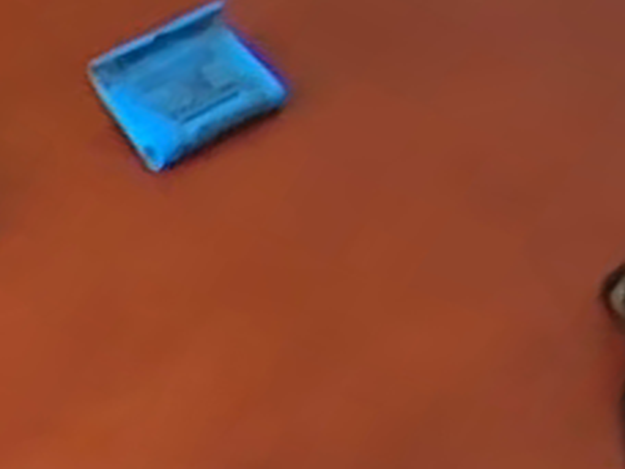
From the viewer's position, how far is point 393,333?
2.869 ft

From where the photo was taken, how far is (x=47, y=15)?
1.12 metres

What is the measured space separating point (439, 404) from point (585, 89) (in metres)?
0.24

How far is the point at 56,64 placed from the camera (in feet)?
3.73

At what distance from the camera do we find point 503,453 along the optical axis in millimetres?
835

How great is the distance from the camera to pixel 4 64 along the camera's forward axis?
113.8 cm

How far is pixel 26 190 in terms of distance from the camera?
0.89 meters

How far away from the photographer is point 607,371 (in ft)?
2.85

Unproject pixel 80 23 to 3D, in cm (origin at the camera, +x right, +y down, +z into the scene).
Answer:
(-16.5, -15.0, 113.2)

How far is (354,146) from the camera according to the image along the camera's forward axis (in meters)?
0.95

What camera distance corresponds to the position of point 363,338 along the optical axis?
0.87 meters

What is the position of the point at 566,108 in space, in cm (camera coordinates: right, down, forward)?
(14.9, -7.4, 97.1)

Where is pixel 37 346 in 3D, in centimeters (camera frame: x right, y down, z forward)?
(-14.3, 5.8, 82.4)
